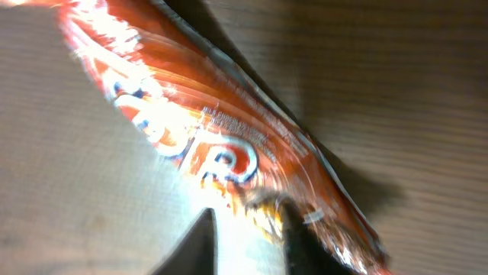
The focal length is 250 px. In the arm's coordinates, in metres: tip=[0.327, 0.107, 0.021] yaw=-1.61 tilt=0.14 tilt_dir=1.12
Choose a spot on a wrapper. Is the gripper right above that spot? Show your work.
Wrapper: at (229, 145)
Going straight down, the gripper lands at: (247, 194)
Gap right in the picture ≈ -0.009 m
Gap up in the picture ≈ 0.025 m
Picture right, in the arm's axes = (cos(yaw), sin(yaw)) = (cos(-1.61), sin(-1.61)) = (-0.039, -0.999)
Picture up, in the arm's axes = (-sin(yaw), cos(yaw)) = (0.999, -0.039)
Move = gap right * picture right + gap up * picture up = -0.009 * (-0.039, -0.999) + 0.025 * (0.999, -0.039) = (0.025, 0.008) m
New position = tip + move = (0.327, 0.107) + (0.025, 0.008) = (0.352, 0.115) m
Distance to move = sqrt(0.025^2 + 0.008^2) = 0.026 m
Lined up (within 0.02 m)? 0.026 >= 0.02, so no
